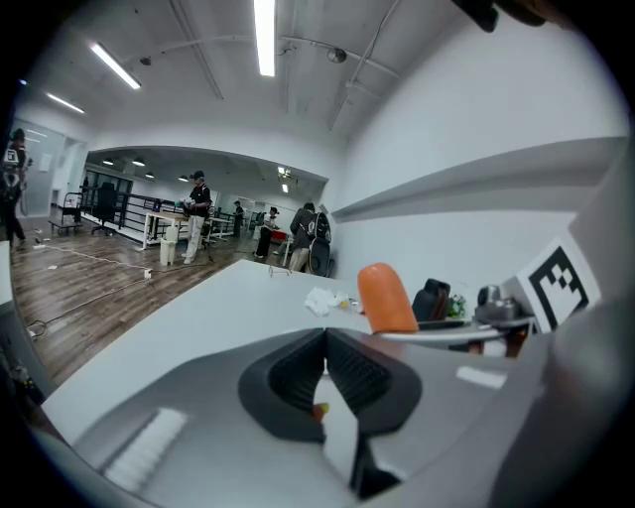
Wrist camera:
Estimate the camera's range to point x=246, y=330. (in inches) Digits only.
12.2
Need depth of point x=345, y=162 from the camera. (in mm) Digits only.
2361
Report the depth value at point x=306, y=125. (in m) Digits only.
2.280
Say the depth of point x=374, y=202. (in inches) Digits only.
55.3
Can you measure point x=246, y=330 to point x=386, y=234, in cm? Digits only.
119.0
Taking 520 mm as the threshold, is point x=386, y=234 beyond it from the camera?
Yes.
